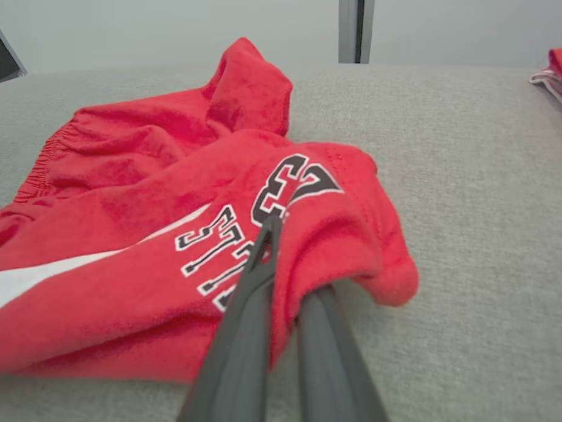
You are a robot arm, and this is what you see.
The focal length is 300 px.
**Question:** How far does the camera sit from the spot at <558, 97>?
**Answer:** 23.9 centimetres

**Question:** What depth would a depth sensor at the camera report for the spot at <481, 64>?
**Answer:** 53.9 centimetres

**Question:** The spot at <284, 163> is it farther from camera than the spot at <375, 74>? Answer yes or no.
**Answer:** no

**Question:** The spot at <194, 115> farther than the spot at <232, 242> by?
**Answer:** 11.2 centimetres

